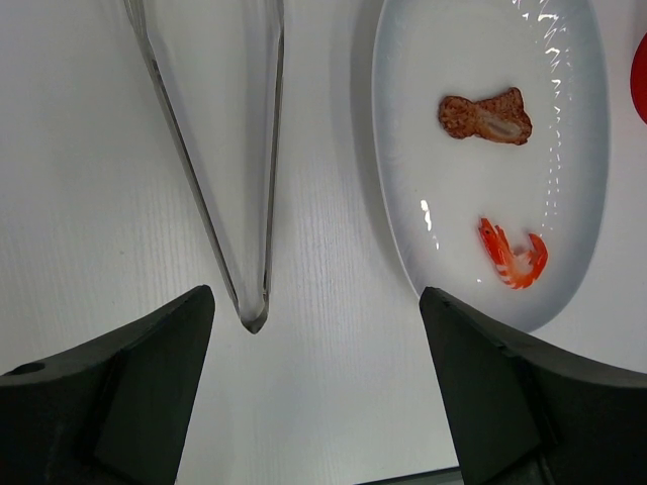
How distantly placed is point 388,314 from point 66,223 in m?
0.26

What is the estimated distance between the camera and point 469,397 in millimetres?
106

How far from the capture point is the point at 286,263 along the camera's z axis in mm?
315

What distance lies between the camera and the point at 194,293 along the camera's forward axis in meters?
0.13

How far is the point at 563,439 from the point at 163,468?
0.10 meters

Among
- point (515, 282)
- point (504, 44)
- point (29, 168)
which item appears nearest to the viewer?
point (29, 168)

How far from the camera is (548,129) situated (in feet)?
1.08

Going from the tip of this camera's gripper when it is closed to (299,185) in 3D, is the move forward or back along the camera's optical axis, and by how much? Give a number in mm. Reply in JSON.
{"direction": "forward", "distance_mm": 156}

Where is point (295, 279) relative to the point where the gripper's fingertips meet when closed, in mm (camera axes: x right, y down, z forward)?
(-22, 8, 170)

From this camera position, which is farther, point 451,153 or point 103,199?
point 451,153

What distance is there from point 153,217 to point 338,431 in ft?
0.80

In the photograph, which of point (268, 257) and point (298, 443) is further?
point (298, 443)

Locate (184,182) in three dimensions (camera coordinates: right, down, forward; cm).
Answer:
(-10.3, -4.7, 28.9)

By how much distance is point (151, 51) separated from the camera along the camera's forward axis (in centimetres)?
27.0

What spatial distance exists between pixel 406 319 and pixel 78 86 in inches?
12.06

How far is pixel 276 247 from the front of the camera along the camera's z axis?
0.31m

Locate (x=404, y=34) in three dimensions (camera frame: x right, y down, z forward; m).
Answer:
(0.059, -0.155, 0.287)

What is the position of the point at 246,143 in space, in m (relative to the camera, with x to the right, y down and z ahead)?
(-0.059, -0.076, 0.292)

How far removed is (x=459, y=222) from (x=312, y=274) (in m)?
0.13

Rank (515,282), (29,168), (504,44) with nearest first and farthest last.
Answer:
1. (29,168)
2. (504,44)
3. (515,282)

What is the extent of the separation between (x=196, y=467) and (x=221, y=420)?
48mm

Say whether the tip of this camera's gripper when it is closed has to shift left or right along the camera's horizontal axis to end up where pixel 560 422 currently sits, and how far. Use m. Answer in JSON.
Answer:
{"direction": "right", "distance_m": 0.042}

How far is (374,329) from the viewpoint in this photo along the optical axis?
0.34 m

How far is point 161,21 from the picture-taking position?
268 mm

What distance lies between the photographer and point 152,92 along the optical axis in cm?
27.5

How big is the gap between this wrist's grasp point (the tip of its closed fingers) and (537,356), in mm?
81
